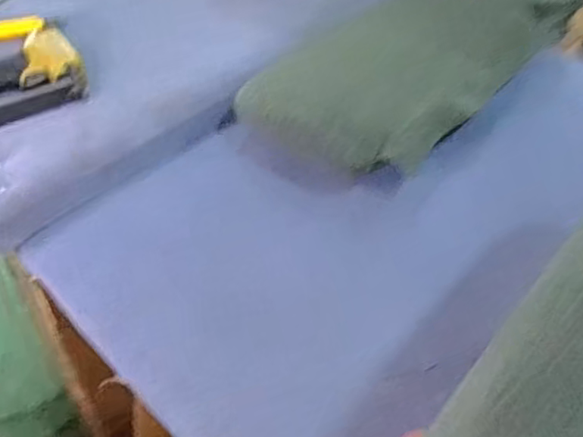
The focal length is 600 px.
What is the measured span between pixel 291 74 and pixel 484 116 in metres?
0.24

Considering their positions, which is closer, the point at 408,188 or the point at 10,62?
the point at 408,188

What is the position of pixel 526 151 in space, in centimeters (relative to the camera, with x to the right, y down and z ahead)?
(28.5, -8.1, 71.6)

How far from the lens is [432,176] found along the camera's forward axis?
64.0 cm

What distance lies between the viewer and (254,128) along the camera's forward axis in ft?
2.15

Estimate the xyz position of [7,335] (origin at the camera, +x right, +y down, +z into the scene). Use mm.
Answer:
(-361, 148, 795)

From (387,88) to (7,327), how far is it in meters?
0.56

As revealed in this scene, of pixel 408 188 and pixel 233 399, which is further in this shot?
pixel 408 188

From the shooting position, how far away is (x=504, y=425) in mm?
238

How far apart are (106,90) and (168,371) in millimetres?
358

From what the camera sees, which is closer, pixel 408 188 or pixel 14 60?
pixel 408 188

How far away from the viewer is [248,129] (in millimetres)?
662

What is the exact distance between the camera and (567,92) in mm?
767

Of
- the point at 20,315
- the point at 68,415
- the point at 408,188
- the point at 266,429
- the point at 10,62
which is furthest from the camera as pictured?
the point at 68,415

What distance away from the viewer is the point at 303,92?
0.64 metres

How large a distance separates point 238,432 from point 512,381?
27.5 centimetres

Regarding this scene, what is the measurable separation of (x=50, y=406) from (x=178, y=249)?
22.80 inches

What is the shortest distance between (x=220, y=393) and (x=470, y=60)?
493mm

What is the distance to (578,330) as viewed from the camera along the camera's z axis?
265mm

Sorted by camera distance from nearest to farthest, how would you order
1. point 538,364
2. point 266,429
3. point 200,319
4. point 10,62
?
point 538,364 → point 266,429 → point 200,319 → point 10,62

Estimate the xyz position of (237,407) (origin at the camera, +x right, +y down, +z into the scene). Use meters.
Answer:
(-0.042, 0.149, 0.487)

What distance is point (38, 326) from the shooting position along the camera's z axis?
33.07 inches

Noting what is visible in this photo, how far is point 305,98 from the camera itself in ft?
2.08
